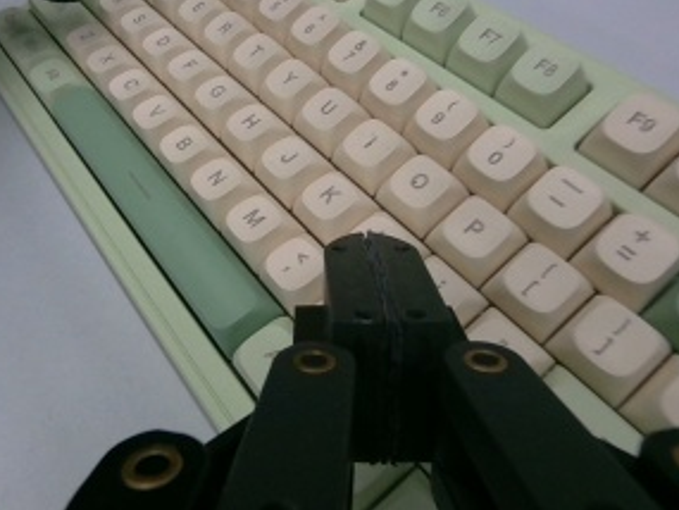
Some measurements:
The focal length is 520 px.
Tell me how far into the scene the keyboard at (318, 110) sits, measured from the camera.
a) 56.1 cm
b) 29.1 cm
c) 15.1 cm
c)
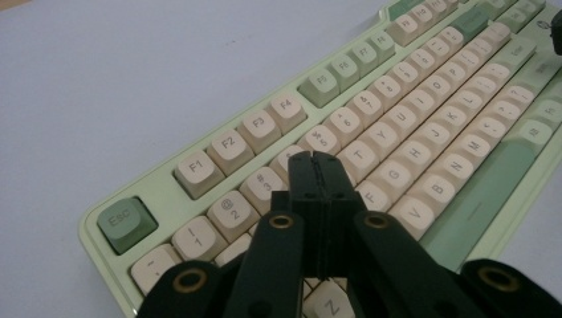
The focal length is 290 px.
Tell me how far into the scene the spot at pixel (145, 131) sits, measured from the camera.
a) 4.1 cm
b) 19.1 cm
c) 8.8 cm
b)
